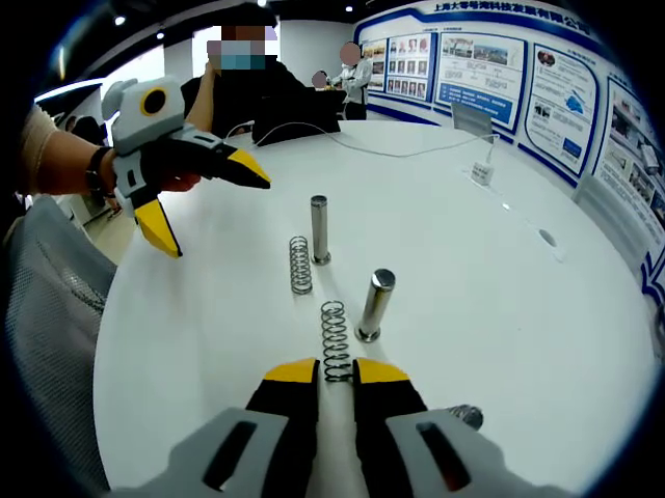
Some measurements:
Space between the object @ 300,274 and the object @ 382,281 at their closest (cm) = 4.5
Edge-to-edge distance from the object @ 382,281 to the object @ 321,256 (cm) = 6.4
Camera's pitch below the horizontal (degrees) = 43
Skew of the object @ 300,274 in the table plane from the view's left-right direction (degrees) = 82
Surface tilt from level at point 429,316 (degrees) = 0
